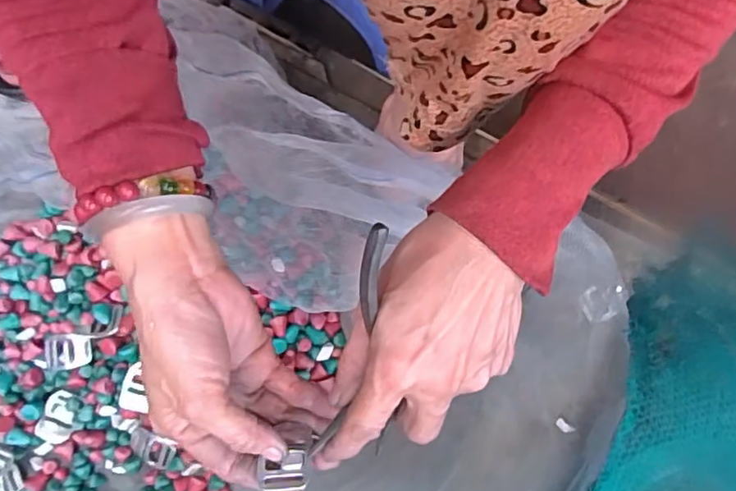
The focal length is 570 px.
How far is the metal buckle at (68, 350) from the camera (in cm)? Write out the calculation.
Edge pixels: (44, 352), (92, 352)
Real size: about 4.0 cm
Size in the image = 92 - 44 = 48 px
Depth = focal length * real size / size in the image = 570 * 4.0 / 48 = 47.5 cm
